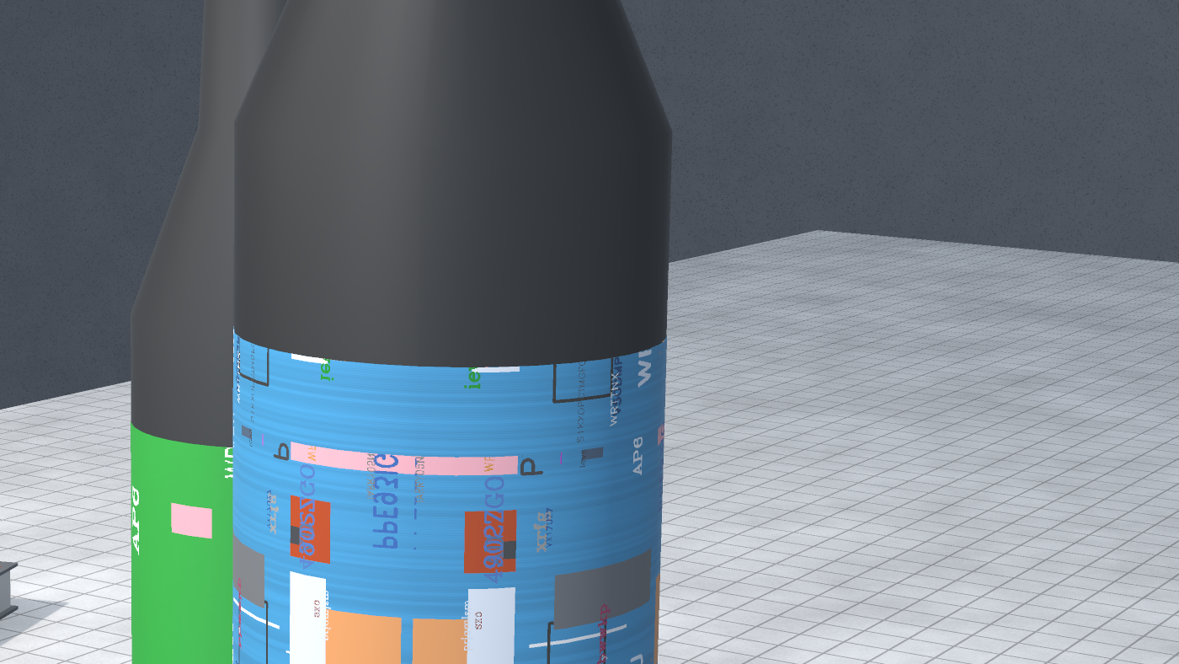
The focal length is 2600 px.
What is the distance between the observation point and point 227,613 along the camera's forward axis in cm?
52.9

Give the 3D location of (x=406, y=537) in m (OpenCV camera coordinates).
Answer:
(-0.030, 0.034, 0.425)

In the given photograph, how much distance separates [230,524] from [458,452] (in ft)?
0.383

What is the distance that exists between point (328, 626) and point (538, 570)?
0.119ft

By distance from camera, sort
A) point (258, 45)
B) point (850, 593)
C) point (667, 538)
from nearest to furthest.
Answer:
point (258, 45) < point (850, 593) < point (667, 538)

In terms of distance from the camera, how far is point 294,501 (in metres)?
0.433

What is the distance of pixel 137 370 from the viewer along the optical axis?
537 millimetres

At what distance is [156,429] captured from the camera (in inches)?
20.93

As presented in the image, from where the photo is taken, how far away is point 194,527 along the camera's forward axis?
0.528 meters

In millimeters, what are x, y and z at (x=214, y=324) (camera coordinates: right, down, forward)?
(-75, -1, 521)

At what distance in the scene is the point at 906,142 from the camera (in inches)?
149.11

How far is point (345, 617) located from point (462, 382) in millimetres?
45

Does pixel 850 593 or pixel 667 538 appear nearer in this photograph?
pixel 850 593

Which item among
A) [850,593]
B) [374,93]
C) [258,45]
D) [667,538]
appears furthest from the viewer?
[667,538]

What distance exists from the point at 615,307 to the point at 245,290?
6.3 cm

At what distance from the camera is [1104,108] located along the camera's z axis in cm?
368.0

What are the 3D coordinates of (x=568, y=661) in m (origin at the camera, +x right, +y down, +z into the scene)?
(-0.003, 0.055, 0.436)

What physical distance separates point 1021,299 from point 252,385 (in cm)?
115.4

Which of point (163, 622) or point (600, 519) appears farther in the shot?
point (163, 622)

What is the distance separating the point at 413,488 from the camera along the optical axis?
424 millimetres

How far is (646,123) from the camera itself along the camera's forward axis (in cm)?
43.6

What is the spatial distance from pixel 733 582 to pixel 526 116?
48.0 cm
